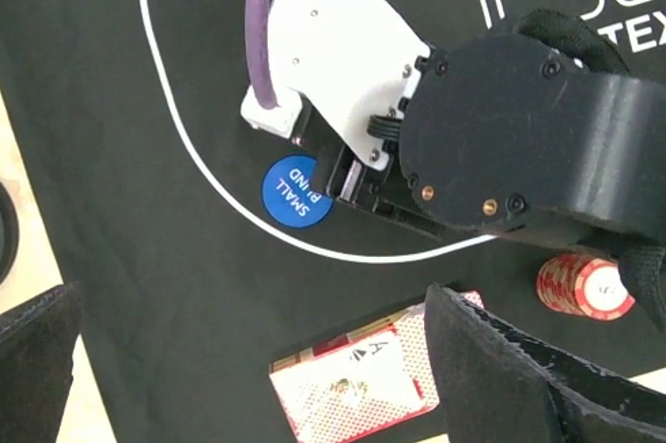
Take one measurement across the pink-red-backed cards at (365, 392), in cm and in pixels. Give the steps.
True size ≈ 7.0 cm
Endpoints: (343, 336), (381, 430)
Size in pixels = √((381 - 343)² + (430 - 336)²) = 101 px
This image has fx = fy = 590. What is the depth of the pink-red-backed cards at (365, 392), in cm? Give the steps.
Depth = focal length × true size / size in pixels = 590 × 7.0 / 101 = 40.9 cm
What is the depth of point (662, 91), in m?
0.143
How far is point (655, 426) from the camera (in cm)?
6.7
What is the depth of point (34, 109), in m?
0.396
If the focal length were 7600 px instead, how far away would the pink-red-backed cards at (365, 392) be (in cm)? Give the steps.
Depth = focal length × true size / size in pixels = 7600 × 7.0 / 101 = 526.7 cm
